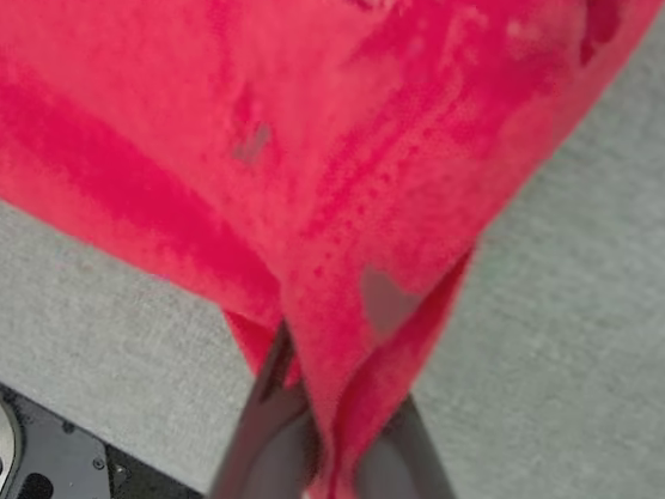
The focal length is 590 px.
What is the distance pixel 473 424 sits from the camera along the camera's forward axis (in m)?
0.14

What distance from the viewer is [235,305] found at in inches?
5.21

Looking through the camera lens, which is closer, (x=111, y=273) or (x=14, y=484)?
(x=111, y=273)

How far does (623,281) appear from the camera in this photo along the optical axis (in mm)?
123

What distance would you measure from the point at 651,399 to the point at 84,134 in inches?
5.45

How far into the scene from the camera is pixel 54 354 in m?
0.15

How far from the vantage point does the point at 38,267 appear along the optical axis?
0.15m

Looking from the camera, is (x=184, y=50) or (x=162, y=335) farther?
(x=162, y=335)

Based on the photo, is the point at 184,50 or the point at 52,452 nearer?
the point at 184,50

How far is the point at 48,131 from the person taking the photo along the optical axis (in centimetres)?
13.0

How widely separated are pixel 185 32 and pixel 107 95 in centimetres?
2.2

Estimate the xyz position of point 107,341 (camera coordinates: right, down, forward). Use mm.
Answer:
(-58, 24, 149)

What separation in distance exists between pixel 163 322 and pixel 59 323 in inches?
1.20

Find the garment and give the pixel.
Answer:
[229,56]

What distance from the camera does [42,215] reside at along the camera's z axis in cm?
13.8

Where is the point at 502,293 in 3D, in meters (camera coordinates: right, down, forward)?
(0.037, 0.009, 0.127)

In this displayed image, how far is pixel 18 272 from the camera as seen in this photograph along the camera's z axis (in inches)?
5.85
